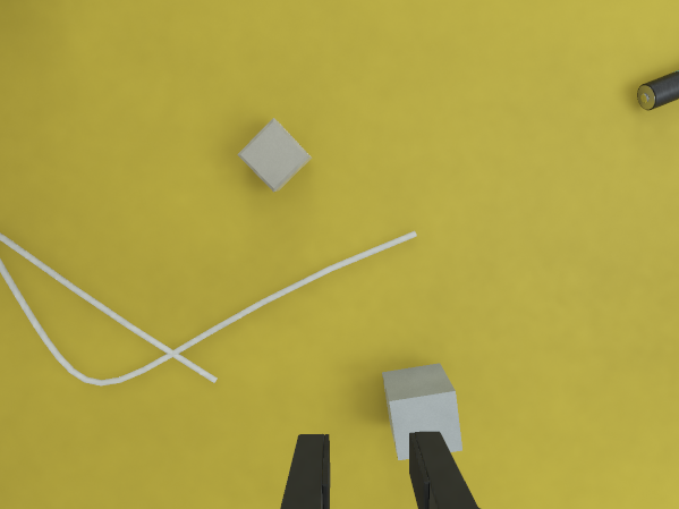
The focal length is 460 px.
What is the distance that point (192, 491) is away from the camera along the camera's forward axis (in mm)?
288

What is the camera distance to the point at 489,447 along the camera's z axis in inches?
11.26

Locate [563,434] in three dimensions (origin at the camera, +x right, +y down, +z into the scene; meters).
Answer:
(0.141, 0.114, 0.285)

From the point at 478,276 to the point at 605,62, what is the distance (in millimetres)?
132

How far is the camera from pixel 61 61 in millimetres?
241

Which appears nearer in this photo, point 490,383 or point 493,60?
point 493,60

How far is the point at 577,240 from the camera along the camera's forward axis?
263mm

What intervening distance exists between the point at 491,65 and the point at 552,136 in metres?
0.052

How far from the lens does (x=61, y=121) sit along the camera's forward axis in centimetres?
24.7

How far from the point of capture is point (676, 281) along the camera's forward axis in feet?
0.880

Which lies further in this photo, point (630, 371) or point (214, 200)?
point (630, 371)

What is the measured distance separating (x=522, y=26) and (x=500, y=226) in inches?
4.16

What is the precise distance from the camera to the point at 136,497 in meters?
0.289

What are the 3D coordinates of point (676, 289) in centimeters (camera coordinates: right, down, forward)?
(20.0, 2.1, 26.9)

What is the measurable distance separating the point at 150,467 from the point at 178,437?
28 millimetres

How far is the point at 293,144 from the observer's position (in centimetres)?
22.6
